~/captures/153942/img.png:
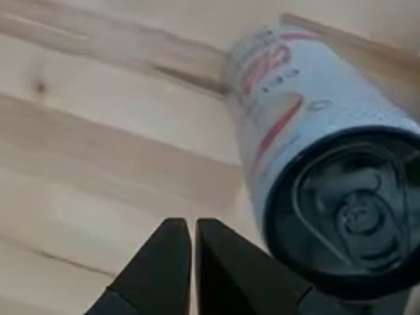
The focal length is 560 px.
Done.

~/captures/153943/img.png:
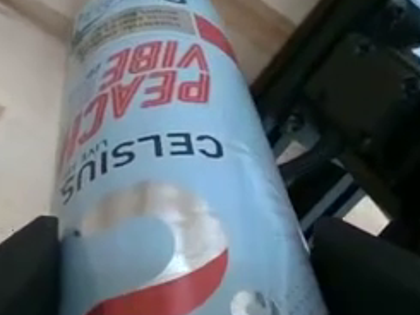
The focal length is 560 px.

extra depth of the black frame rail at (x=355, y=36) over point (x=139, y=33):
2.2 inches
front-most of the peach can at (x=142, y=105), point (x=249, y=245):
point (x=249, y=245)
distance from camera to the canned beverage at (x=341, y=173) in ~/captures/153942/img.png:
6.2 inches
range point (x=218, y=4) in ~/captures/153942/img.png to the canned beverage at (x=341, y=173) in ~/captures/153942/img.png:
6.0 inches
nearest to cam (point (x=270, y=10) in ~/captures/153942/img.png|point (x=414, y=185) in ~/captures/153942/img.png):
point (x=414, y=185) in ~/captures/153942/img.png
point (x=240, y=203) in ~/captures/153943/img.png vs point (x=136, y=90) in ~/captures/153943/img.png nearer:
point (x=240, y=203) in ~/captures/153943/img.png
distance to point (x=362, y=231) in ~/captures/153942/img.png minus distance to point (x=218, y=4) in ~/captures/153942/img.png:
-4.8 inches
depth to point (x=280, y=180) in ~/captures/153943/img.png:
5.0 inches
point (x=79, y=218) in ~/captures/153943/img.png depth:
4.1 inches
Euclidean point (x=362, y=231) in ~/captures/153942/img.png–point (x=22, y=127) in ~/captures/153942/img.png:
8.3 inches
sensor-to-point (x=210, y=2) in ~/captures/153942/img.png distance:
11.1 inches
